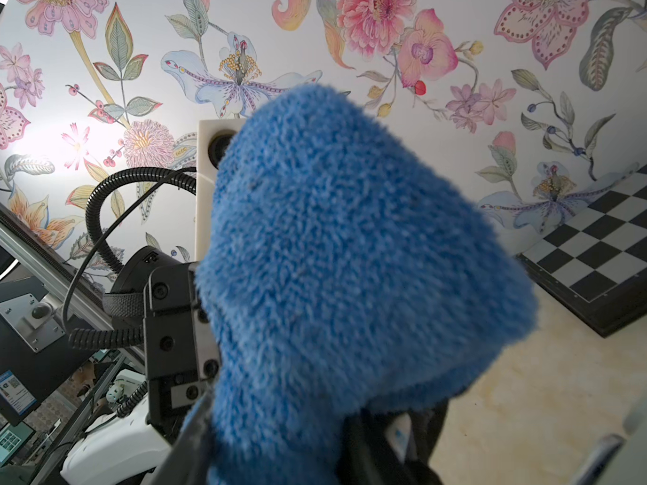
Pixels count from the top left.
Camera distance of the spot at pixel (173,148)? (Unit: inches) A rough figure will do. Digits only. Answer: 21
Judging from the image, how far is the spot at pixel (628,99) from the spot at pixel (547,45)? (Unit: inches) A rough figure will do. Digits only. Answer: 6
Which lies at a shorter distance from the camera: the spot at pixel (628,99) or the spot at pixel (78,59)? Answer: spot at pixel (78,59)
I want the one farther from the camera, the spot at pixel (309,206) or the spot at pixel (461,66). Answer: spot at pixel (461,66)
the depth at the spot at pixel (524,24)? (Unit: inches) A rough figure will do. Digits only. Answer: 20
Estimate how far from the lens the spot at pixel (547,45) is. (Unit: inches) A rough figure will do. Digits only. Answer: 20
